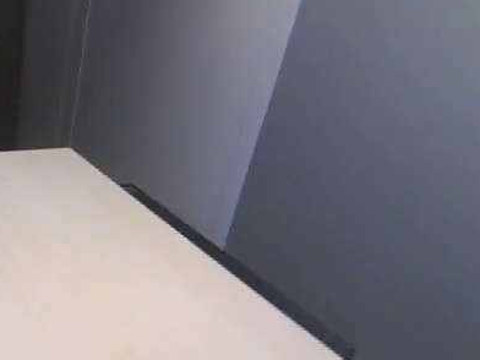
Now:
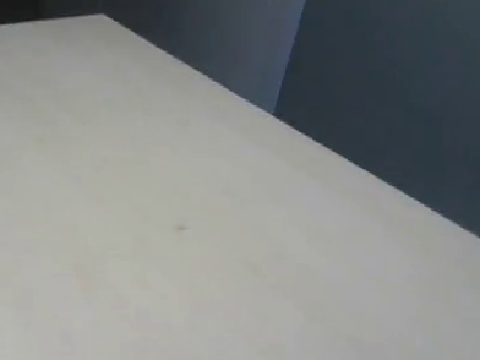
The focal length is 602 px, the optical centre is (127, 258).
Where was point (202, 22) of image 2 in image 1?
[165, 153]
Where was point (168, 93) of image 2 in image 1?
[122, 231]
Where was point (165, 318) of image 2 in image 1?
out of view
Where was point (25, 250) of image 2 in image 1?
out of view
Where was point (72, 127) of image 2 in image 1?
[30, 261]
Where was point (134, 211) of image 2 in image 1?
[78, 350]
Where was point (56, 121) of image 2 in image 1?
[16, 254]
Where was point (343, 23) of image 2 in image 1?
[288, 171]
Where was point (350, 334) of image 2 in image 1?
out of view
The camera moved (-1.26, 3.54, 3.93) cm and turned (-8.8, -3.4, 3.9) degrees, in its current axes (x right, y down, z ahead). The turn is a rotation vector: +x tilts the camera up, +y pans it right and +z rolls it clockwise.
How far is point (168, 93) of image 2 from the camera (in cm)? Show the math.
Match in image 1: (122, 231)
Lens distortion: small
Without the rotation = (122, 231) rotated by (8.8, 3.4, -3.9) degrees = (153, 136)
Shift in y = 136 - 93 = 43 px
Pixels from centre = 136 - 258 = -122 px
Depth = (focal length * move down - pixels from centre * move ahead) / shift = (602 * 3.54 - (-122) * 3.93) / 43 = (2131.08 - (-479.46)) / 43 = 2610.54 / 43 = 60.7 cm
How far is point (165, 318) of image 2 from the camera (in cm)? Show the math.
Match in image 1: out of view, so can't triangulate
Depth by eye ~ 35.6 cm
